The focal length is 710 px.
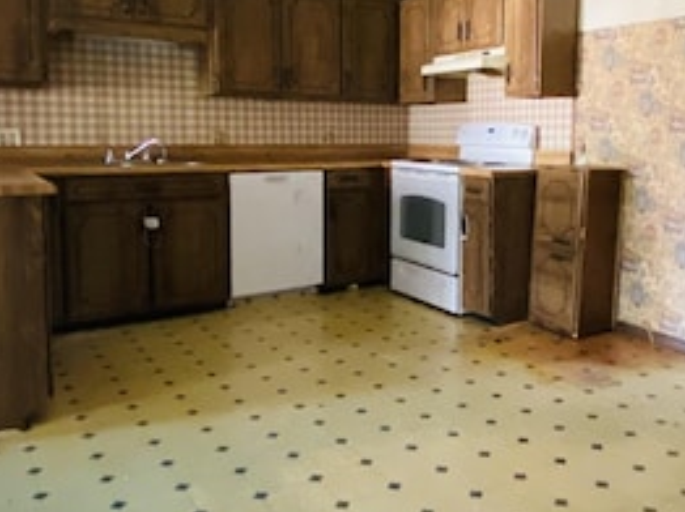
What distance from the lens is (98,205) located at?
174 inches

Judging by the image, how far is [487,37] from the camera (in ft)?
14.7

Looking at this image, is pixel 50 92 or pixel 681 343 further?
pixel 50 92

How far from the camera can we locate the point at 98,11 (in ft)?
15.0

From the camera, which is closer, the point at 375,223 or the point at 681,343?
the point at 681,343

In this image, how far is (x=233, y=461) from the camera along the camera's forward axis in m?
2.72

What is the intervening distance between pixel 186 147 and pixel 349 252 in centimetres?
138

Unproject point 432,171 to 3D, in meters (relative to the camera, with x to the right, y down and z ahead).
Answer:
(0.62, -0.57, 4.57)

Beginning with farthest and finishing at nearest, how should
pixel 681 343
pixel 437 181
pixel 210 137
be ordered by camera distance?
pixel 210 137, pixel 437 181, pixel 681 343

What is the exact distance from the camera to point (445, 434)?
2.83m

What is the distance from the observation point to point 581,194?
3809 mm

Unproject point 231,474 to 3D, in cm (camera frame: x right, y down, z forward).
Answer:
(-35, 74, 263)

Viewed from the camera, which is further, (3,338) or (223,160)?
(223,160)

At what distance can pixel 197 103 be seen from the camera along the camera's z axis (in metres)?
5.26

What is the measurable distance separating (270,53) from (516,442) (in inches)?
135

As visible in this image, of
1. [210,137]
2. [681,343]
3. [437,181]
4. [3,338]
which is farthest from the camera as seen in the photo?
[210,137]

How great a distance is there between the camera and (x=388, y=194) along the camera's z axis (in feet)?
17.1

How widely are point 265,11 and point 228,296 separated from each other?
2.01 metres

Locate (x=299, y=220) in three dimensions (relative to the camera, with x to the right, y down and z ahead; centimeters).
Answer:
(-26, -27, 502)

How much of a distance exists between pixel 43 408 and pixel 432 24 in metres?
3.55

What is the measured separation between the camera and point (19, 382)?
308 centimetres

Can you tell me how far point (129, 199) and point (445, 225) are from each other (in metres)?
1.93

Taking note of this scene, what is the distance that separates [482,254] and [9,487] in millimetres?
2621
